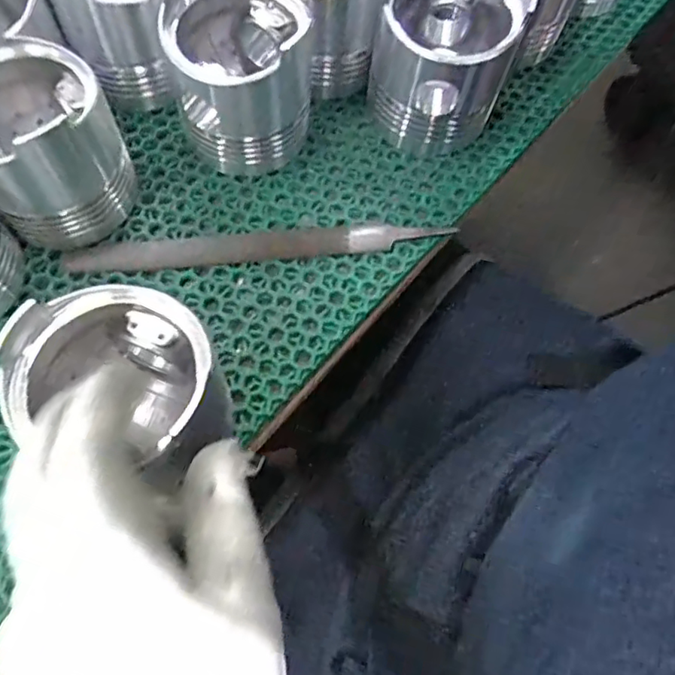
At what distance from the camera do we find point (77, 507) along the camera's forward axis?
0.561 feet

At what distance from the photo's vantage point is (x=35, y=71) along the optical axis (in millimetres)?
309

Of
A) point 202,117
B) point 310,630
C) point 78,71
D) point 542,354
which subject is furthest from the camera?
point 542,354

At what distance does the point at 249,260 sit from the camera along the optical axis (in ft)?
1.157

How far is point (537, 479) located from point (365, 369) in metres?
0.240

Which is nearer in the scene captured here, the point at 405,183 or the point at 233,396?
the point at 233,396

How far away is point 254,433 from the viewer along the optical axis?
316 millimetres

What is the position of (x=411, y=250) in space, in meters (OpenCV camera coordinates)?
(0.046, -0.055, 0.364)

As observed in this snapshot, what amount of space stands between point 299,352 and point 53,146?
0.560 ft

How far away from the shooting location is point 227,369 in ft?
1.080

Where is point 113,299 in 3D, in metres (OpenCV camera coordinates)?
(-0.099, -0.017, 0.251)

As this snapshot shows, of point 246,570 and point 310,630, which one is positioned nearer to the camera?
point 246,570

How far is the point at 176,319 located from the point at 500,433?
24.1 cm

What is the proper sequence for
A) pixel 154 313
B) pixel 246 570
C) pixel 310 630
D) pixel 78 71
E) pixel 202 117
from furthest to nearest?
pixel 310 630
pixel 202 117
pixel 78 71
pixel 154 313
pixel 246 570

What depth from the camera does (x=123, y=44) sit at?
0.346 m

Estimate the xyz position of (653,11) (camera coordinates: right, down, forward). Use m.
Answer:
(0.248, -0.258, 0.454)

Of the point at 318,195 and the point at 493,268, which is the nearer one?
the point at 318,195

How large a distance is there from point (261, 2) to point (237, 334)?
198 millimetres

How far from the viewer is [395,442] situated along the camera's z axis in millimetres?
486

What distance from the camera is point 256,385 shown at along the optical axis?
32.6cm

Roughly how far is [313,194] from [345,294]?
7.5 centimetres

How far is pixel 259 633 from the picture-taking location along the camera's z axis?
0.571 feet

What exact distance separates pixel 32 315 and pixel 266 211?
0.564 ft
